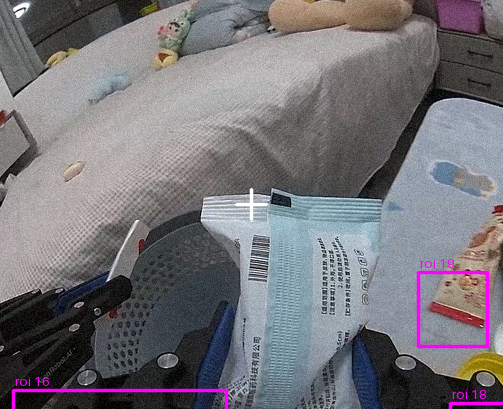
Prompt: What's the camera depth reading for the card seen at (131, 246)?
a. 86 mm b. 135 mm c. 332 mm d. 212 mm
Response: d

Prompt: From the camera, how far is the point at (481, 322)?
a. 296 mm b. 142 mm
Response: b

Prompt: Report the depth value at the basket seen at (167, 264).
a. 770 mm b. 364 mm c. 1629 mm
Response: b

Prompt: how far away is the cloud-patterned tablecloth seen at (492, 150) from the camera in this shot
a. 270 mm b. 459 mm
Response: a

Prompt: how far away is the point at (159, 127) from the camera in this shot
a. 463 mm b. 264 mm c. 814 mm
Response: a

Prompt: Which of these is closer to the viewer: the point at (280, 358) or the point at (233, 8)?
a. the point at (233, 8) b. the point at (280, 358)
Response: b

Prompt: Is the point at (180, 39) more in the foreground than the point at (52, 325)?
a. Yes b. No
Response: b

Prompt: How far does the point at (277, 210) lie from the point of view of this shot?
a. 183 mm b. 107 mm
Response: b

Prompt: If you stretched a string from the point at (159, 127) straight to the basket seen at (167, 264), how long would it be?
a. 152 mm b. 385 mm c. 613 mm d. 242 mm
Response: d

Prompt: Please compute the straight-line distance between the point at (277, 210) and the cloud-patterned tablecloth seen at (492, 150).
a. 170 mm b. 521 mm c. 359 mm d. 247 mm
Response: c

